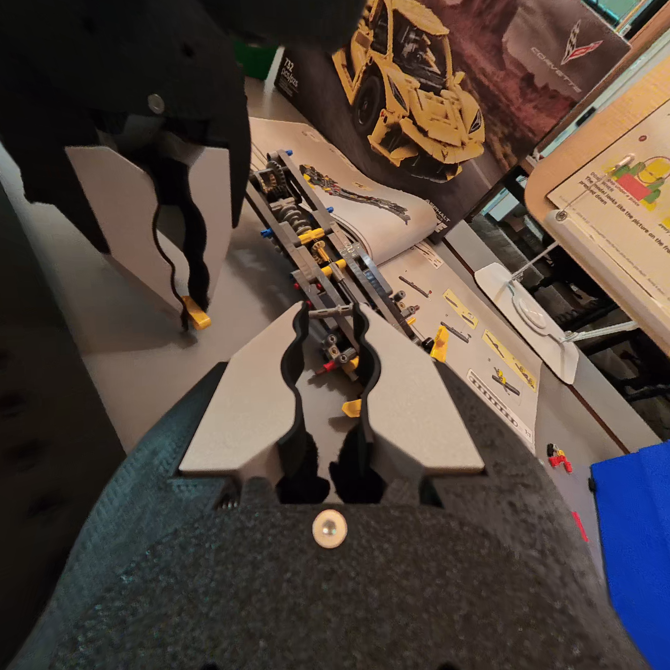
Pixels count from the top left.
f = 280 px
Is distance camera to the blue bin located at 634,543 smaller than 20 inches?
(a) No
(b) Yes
(b)
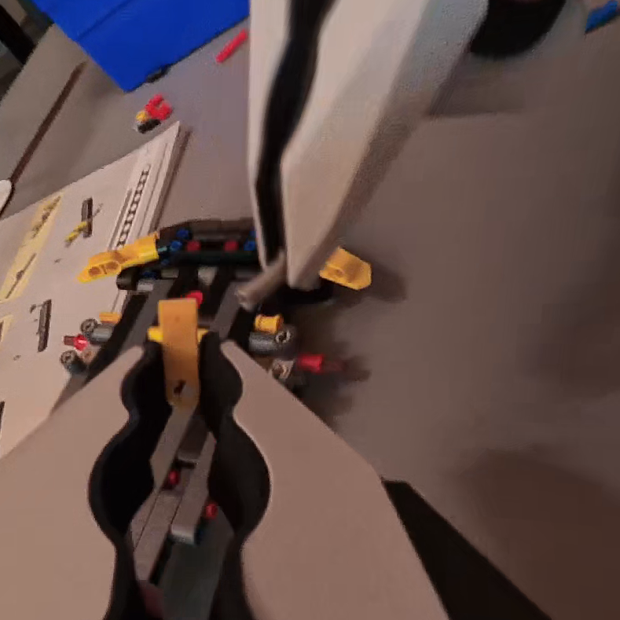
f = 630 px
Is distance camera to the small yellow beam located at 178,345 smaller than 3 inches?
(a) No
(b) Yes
(a)
